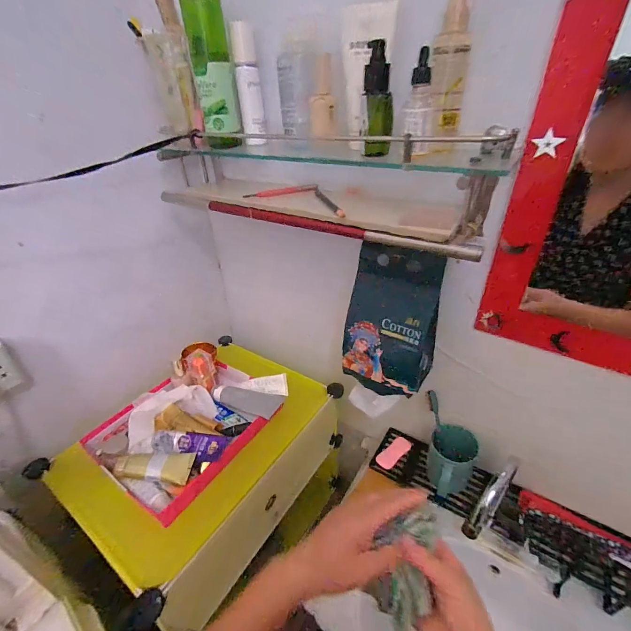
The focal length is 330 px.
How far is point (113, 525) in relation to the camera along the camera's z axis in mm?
491

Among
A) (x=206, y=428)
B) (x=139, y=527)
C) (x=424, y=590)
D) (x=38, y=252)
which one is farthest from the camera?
(x=206, y=428)

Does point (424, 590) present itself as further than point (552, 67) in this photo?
No

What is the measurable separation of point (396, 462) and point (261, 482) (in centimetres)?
27.5

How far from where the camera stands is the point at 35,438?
597 mm

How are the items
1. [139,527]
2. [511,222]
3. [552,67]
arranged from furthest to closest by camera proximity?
[139,527]
[511,222]
[552,67]

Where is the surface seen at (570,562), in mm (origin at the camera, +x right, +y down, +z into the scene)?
(427, 413, 557)

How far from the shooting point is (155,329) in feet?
2.552

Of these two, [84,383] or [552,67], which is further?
[84,383]

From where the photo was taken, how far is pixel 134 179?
2.057 ft

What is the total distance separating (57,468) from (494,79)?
0.865 meters

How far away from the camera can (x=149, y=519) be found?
49.4 centimetres

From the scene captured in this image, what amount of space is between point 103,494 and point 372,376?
463 mm

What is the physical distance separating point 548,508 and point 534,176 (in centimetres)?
55.3

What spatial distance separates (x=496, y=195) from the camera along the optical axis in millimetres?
435

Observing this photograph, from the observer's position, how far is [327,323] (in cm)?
76.6

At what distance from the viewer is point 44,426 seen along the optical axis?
608 millimetres

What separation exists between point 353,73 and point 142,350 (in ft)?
2.229

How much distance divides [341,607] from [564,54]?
83.4 centimetres

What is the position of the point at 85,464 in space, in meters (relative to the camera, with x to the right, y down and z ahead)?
(-0.380, 0.247, 0.551)

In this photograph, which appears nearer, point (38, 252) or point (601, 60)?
point (601, 60)

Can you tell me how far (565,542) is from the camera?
0.564 metres

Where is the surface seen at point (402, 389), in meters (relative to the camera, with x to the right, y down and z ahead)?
(0.143, 0.123, 0.548)
